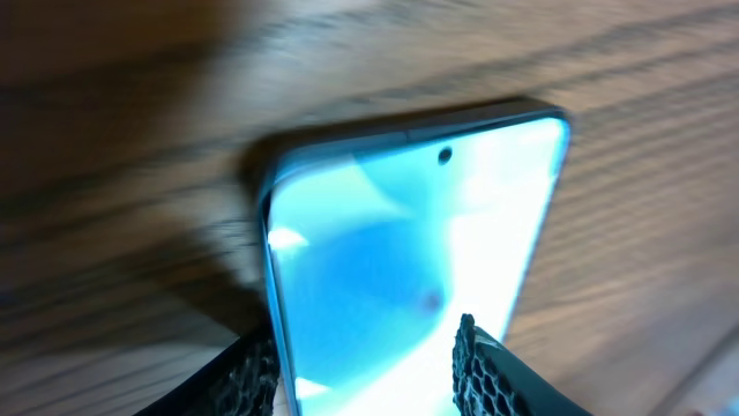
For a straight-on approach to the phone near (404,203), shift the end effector 0.008m to the right and 0.037m up.
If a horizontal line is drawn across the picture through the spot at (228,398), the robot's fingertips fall above it.
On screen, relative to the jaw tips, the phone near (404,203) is higher.
